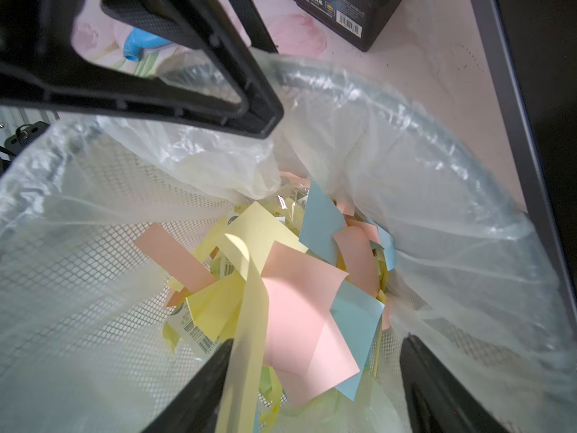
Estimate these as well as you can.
### Is the gripper currently to the right of the pink note seen at (157,244), so that it must move left? Write 1 for yes and 0 for no.
1

### How close are the fingertips to the pale yellow sticky note seen at (212,304), distance-wise? (Unit: cm) Spell it out.
twelve centimetres

### How much more must the gripper move forward for its fingers to be level with the pink note seen at (157,244)? (Unit: cm) Spell it out.
seven centimetres

